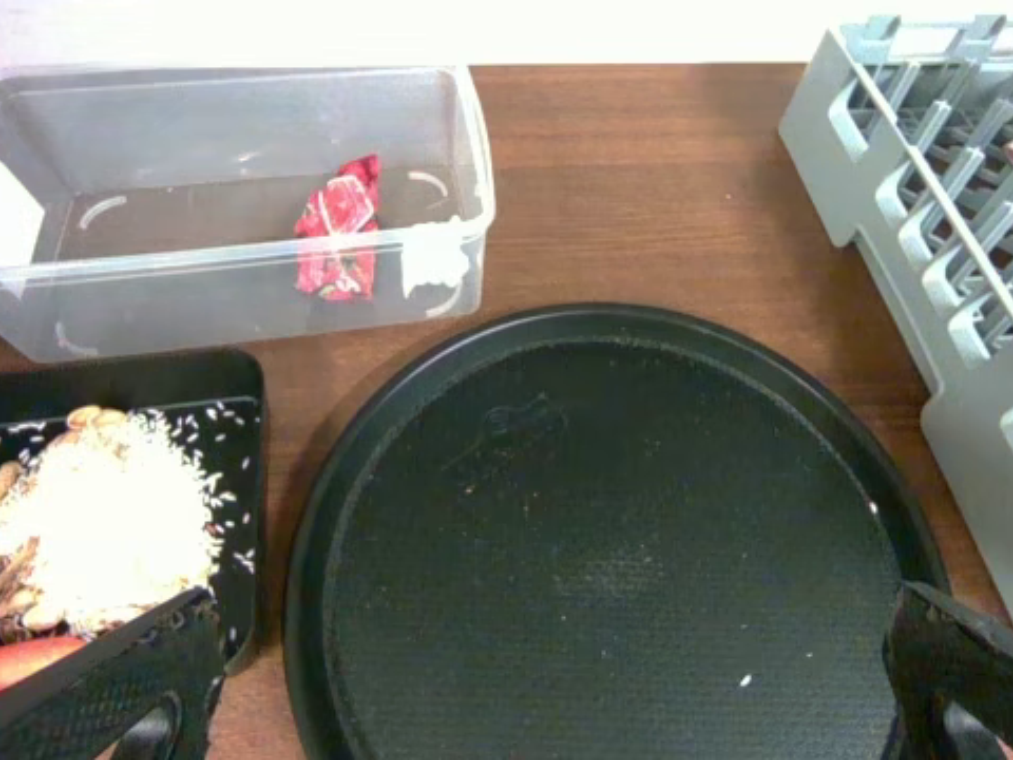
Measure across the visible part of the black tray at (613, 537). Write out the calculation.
Actual size: about 35.8 cm
Edges: (301, 531), (927, 534)
Apparent size = sqrt((927 - 301)^2 + (534 - 531)^2) = 626 px
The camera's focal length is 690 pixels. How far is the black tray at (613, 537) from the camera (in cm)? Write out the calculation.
Distance from the camera = focal length * actual size / apparent size = 690 * 35.8 / 626 = 39.5 cm
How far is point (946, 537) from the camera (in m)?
0.419
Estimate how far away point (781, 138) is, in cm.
61.2
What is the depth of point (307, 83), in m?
0.484
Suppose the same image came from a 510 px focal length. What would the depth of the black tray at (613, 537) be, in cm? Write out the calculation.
Distance from the camera = focal length * actual size / apparent size = 510 * 35.8 / 626 = 29.2 cm
